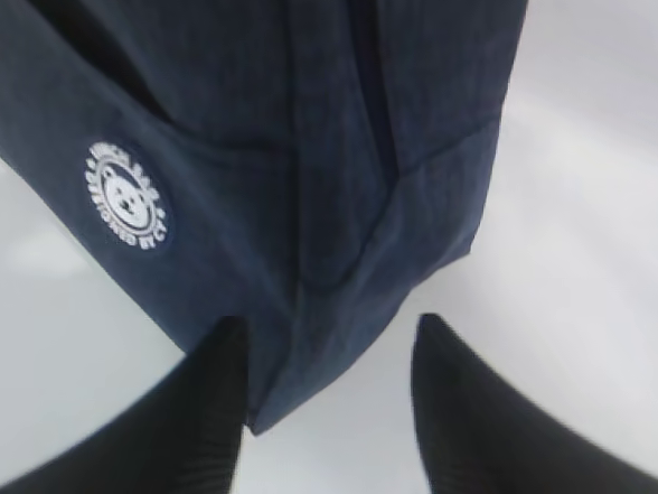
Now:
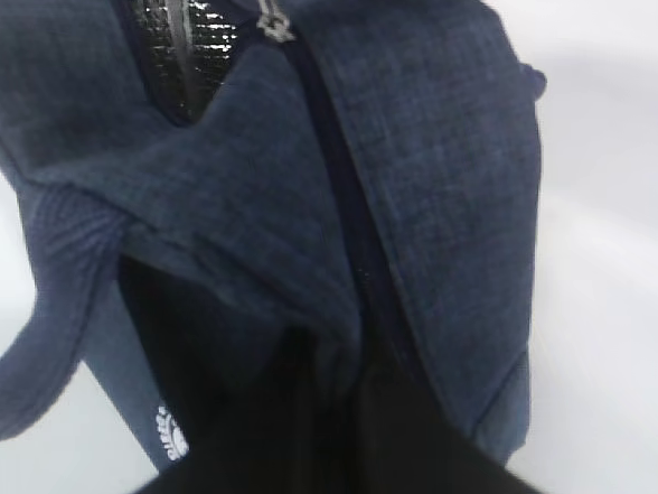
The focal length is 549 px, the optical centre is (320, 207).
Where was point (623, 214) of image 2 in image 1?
[610, 101]
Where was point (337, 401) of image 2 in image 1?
on the gripper
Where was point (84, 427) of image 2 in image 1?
[7, 205]
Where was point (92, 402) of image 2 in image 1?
[19, 183]
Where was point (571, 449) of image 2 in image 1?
[508, 303]
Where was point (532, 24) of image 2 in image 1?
out of view
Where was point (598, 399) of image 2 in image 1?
[544, 264]
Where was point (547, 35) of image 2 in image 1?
out of view
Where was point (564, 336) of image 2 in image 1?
[525, 203]
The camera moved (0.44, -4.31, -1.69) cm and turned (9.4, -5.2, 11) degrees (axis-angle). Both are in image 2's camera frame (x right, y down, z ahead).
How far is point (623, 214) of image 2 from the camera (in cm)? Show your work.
In image 1: (610, 101)
Lens distortion: small
Without the rotation = (610, 101) rotated by (-9.4, 5.2, -11) degrees = (650, 130)
Disparity in y = 130 - 214 = -84 px
Pixels from centre = 130 - 207 = -77 px
Depth = (focal length × move down - pixels from centre × move ahead) / disparity = (549 × (-4.31) - (-77) × (-1.69)) / (-84) = (-2366.19 - 130.13) / (-84) = -2496.32 / (-84) = 29.7 cm
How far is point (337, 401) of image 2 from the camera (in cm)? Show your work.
In image 1: it moves with the camera, so can't triangulate
Depth ≈ 9.2 cm
